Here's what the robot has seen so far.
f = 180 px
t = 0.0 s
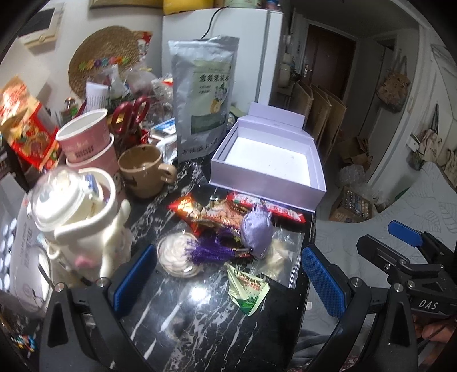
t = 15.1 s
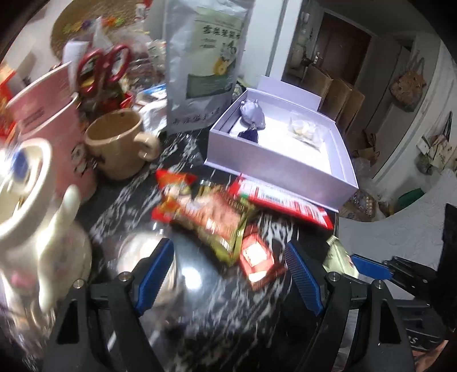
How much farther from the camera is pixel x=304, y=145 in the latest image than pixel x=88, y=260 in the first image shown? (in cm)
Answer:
20.6 cm
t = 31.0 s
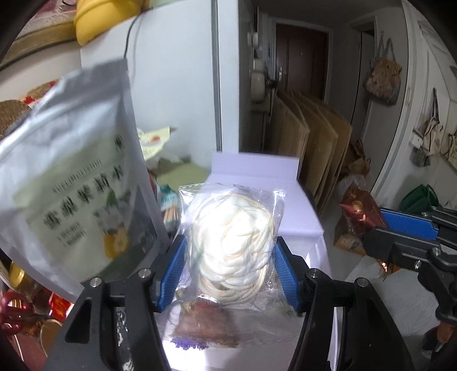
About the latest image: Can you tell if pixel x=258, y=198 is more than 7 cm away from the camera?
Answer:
Yes
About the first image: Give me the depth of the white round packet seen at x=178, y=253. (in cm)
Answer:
Around 22.4 cm
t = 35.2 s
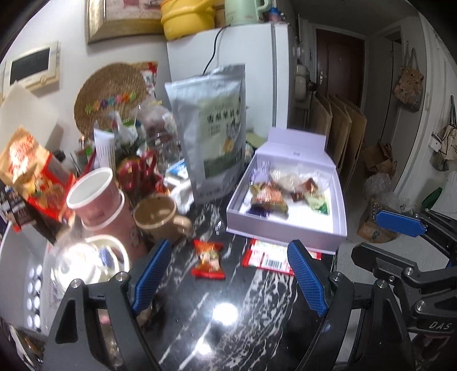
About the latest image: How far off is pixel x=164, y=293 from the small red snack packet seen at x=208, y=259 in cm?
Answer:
Around 9.9 cm
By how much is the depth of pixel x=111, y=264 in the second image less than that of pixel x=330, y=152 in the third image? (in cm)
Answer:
22.9 cm
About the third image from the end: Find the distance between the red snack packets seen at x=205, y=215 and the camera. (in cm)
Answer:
Around 15.5 cm
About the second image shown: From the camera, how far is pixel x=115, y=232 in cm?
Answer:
Around 17.2 cm
